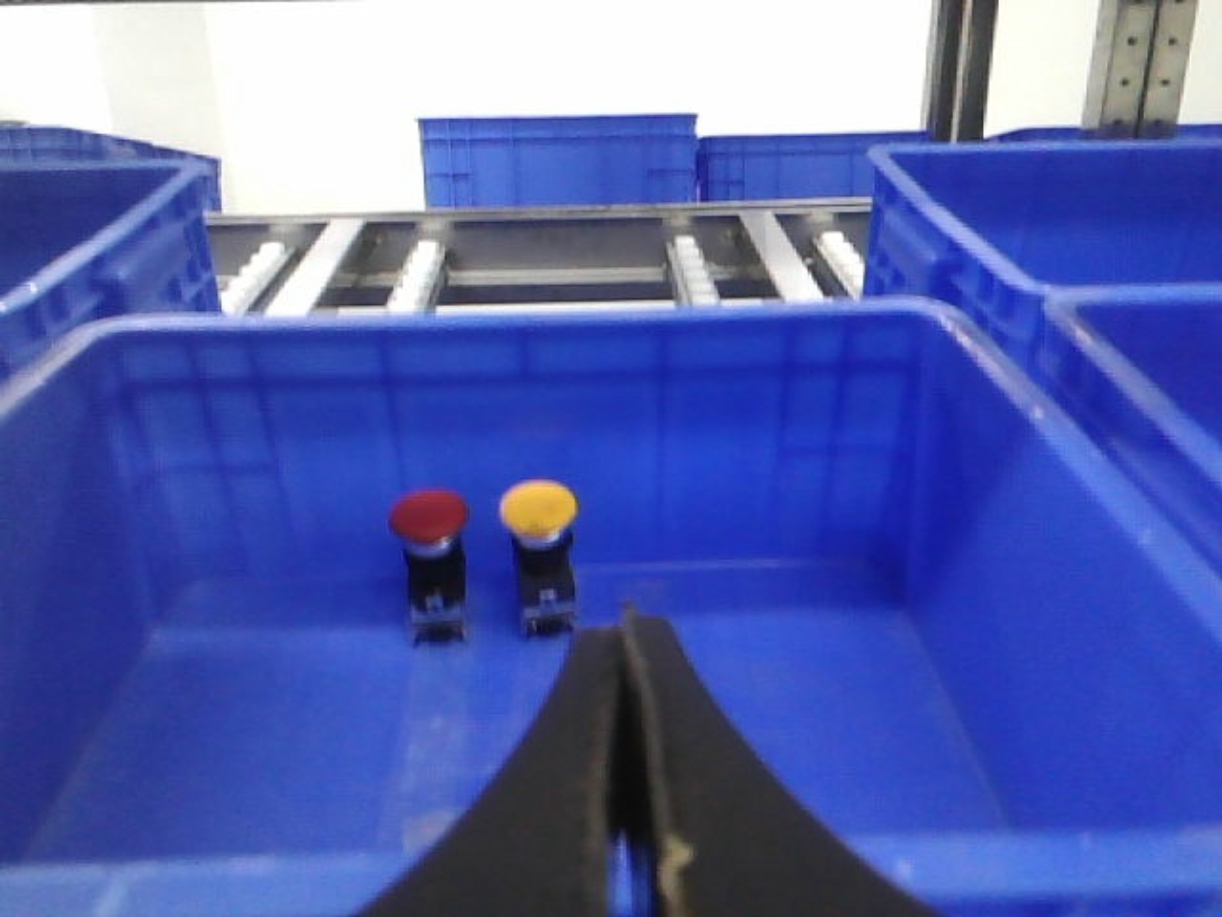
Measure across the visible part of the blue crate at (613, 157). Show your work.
Physical size ≈ 41.6 cm
Endpoints: (425, 163), (694, 158)
Size in pixels = √((694 − 425)² + (163 − 158)²) = 269 px
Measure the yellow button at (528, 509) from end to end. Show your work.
Physical size ≈ 3.8 cm
Endpoints: (501, 509), (577, 509)
Size in pixels = 577 − 501 = 76 px
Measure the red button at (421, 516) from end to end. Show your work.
Physical size ≈ 3.8 cm
Endpoints: (390, 516), (468, 516)
Size in pixels = 468 − 390 = 78 px
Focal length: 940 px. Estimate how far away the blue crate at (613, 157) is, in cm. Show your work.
Depth = focal length × physical size ÷ size in pixels = 940 × 41.6 ÷ 269 = 145.4 cm
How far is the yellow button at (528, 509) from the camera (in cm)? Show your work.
Depth = focal length × physical size ÷ size in pixels = 940 × 3.8 ÷ 76 = 47.0 cm
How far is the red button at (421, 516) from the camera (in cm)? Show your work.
Depth = focal length × physical size ÷ size in pixels = 940 × 3.8 ÷ 78 = 45.8 cm
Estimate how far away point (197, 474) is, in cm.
50.1
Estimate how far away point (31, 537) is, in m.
0.397
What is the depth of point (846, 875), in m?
0.065
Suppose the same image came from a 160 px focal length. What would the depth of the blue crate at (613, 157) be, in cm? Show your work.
Depth = focal length × physical size ÷ size in pixels = 160 × 41.6 ÷ 269 = 24.7 cm
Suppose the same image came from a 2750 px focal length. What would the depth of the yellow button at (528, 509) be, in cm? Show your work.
Depth = focal length × physical size ÷ size in pixels = 2750 × 3.8 ÷ 76 = 137.5 cm
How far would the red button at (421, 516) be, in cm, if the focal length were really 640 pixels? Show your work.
Depth = focal length × physical size ÷ size in pixels = 640 × 3.8 ÷ 78 = 31.2 cm
